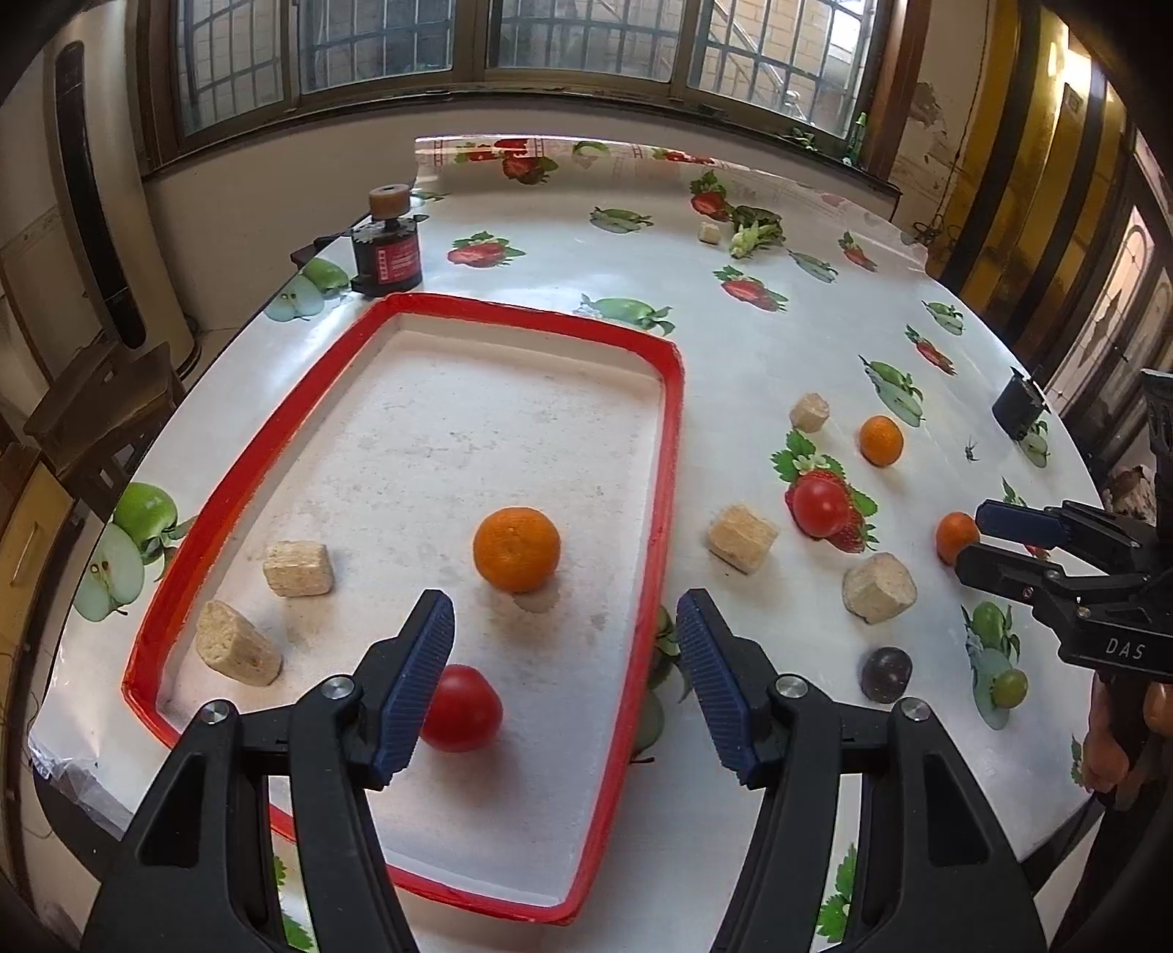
The true width of the orange seen at (515,544) is 1.4 inches.
Looking at the tray and the red tomato seen at (462,719), the one further back is the tray.
The distance between the camera and the orange seen at (515,544) comes out to 6.8 inches.
